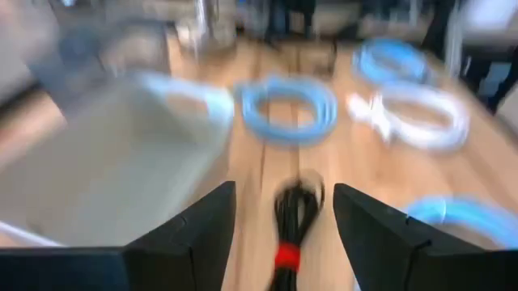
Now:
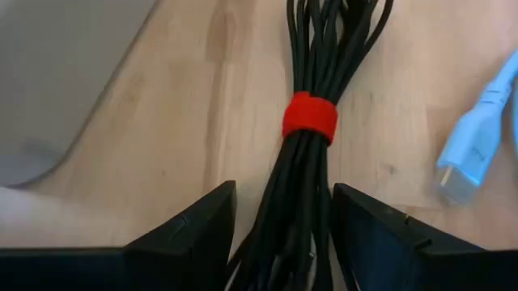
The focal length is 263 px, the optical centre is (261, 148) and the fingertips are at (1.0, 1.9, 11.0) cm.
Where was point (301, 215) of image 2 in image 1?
out of view
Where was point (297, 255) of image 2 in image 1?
out of view
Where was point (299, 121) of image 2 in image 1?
[283, 257]
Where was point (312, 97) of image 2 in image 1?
[287, 242]
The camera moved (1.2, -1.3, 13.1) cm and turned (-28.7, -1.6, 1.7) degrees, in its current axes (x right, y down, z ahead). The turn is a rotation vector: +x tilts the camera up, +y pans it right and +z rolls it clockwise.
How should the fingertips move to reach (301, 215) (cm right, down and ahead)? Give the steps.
Match in image 1: out of view, so can't triangulate
Depth by eye: about 9.4 cm
Right of the camera = (x - centre x) * depth / focal length = (301 - 261) * 9.4 / 263 = 1.4 cm
Down from the camera = (y - centre y) * depth / focal length = (215 - 148) * 9.4 / 263 = 2.4 cm
From the fingertips = (right, down, depth) - fingertips = (1.4, 2.4, 9.4) - (1.0, 1.9, 11.0) = (0.4, 0.5, -1.6) cm
Between the fingers? yes
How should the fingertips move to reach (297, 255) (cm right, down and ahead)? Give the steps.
Match in image 1: out of view, so can't triangulate
Depth by eye: about 9.2 cm
Right of the camera = (x - centre x) * depth / focal length = (297 - 261) * 9.2 / 263 = 1.3 cm
Down from the camera = (y - centre y) * depth / focal length = (255 - 148) * 9.2 / 263 = 3.7 cm
From the fingertips = (right, down, depth) - fingertips = (1.3, 3.7, 9.2) - (1.0, 1.9, 11.0) = (0.3, 1.8, -1.8) cm
Between the fingers? maybe
